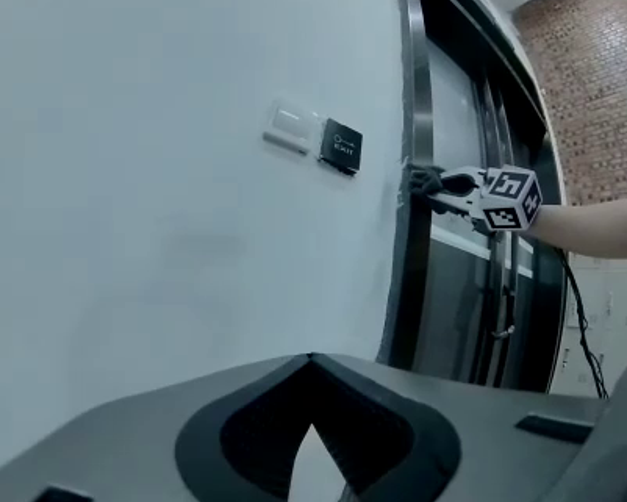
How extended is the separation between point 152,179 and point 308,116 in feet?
0.89

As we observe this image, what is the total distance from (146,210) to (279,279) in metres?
0.21

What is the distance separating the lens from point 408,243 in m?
0.43

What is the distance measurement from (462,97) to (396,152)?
980 mm

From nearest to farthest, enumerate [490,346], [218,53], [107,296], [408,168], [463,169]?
[107,296], [218,53], [463,169], [408,168], [490,346]

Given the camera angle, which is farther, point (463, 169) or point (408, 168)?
point (408, 168)

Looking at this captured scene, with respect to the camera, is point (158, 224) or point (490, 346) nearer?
point (158, 224)

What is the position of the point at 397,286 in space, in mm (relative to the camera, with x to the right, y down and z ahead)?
(157, 69, 426)

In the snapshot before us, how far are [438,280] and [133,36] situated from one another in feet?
3.39

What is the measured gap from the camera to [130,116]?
9.92 inches

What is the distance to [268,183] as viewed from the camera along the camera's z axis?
0.34 m

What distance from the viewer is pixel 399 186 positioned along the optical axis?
0.46m

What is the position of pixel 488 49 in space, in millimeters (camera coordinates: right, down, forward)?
(1040, -1152, 898)

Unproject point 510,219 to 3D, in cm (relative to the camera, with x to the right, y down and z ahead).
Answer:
(29.1, -4.0, 28.8)

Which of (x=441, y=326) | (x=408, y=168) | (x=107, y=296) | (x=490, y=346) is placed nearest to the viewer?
(x=107, y=296)

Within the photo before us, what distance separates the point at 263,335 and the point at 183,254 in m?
0.16

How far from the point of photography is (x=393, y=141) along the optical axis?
0.46m

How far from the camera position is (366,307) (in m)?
0.42

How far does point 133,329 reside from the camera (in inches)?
10.30

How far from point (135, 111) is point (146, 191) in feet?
0.41

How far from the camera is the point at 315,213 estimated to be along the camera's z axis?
0.38 meters

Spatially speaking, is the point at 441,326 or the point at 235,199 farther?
the point at 441,326

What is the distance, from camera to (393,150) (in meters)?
0.46
